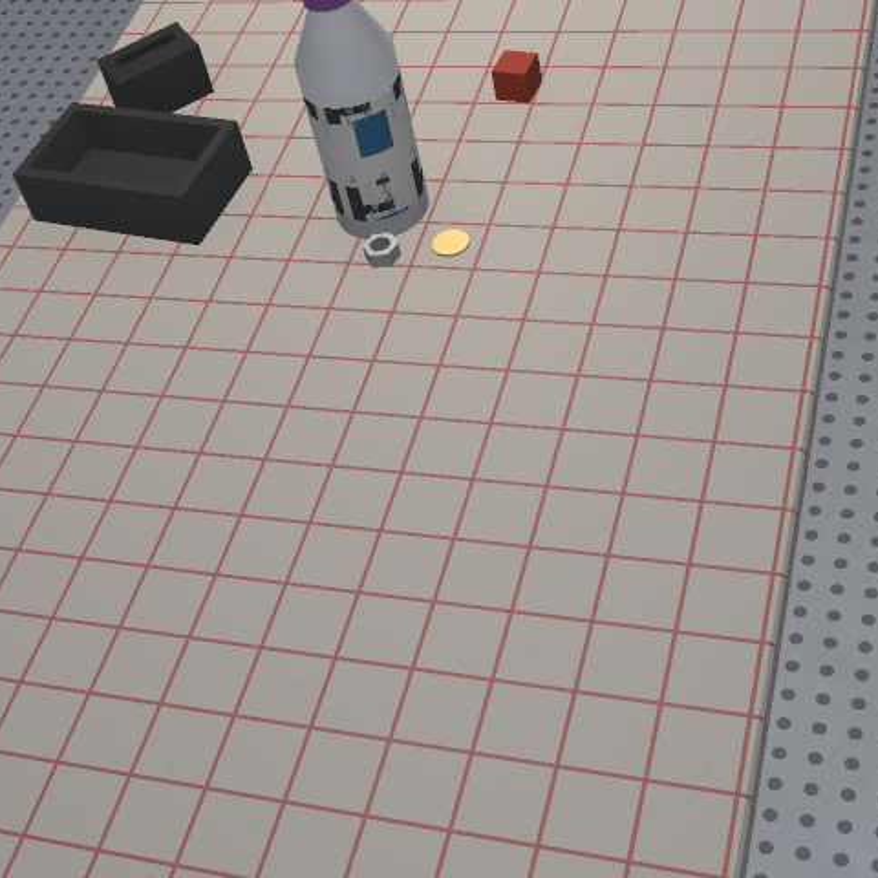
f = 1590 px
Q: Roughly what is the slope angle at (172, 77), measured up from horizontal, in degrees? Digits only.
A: 90
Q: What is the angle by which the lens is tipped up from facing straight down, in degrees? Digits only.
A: 43
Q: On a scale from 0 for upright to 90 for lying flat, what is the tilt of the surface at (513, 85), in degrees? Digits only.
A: 0
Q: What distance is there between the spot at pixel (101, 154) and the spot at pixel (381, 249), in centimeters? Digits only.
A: 23.5
